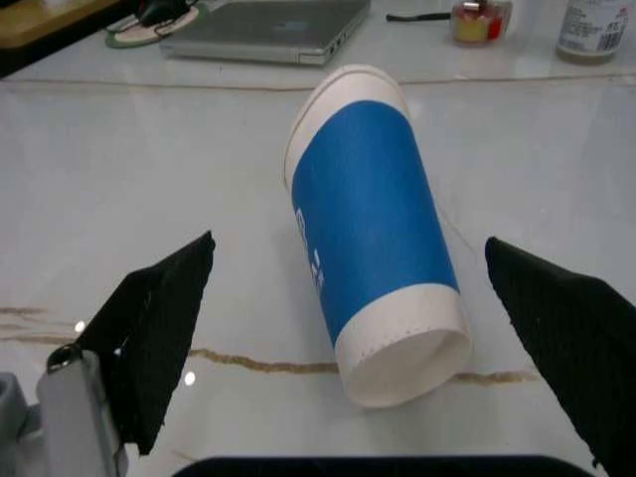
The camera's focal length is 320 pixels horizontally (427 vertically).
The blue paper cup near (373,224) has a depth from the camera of 12.9 centimeters.
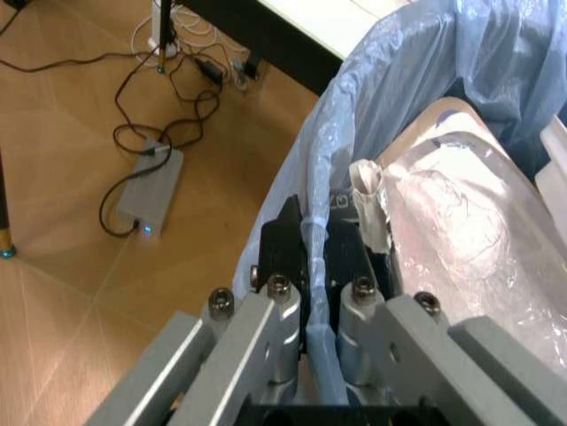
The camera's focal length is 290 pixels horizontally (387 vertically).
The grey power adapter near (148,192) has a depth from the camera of 94.3 centimeters.
